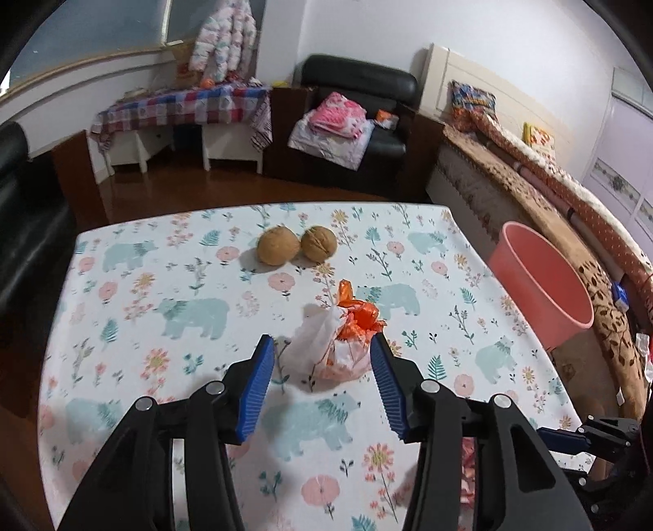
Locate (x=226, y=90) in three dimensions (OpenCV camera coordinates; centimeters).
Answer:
(-51.0, -96.8, 97.0)

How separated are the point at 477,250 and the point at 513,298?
0.687 meters

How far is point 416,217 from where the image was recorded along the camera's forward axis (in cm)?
32.5

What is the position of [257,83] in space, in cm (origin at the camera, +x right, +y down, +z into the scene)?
(-37.8, -109.8, 107.7)

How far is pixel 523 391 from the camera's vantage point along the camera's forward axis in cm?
16.9

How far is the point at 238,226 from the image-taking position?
0.252 meters

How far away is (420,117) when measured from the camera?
3.326ft

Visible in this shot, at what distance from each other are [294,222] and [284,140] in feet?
3.679

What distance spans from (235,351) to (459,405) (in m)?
0.150

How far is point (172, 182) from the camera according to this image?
4.065 ft

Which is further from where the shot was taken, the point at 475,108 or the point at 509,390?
the point at 475,108

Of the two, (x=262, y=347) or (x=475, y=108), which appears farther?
(x=475, y=108)

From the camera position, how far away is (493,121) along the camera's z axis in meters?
1.025

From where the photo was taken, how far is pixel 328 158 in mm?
1169

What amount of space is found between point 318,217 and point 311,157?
3.607 feet

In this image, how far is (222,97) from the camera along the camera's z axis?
0.984 metres

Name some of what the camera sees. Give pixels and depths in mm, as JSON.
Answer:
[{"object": "table", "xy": [122, 286], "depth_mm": 181}, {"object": "orange-and-white bag", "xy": [339, 343], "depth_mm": 148}]

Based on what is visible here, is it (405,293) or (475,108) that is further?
(475,108)
